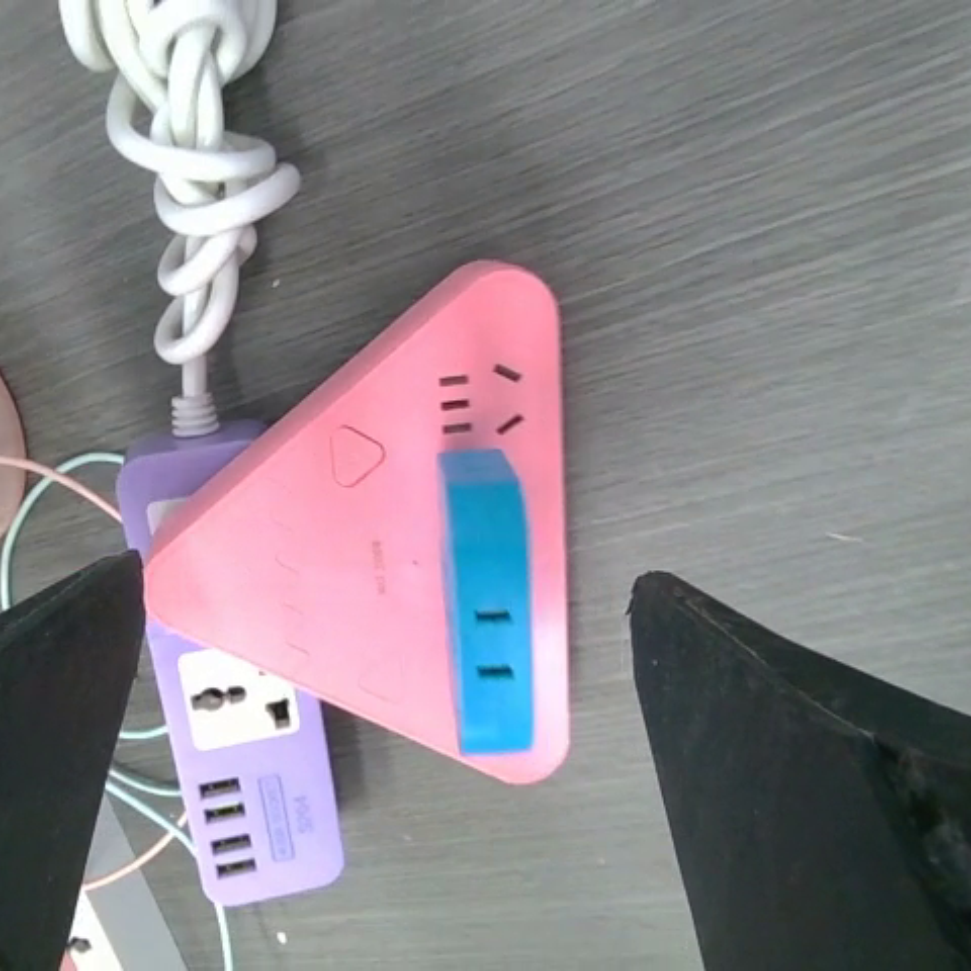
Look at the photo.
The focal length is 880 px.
**Left or right: where is the pink triangular socket block at x=292, y=571 relative to the jaws?**
left

**What's the spacing between the jaw tips and the purple power strip at x=243, y=723? A rough figure will do.**
15 cm

**how far in front of the tool tip is the pink triangular socket block at x=292, y=571, along the approach
A rough figure will do.**
5 cm

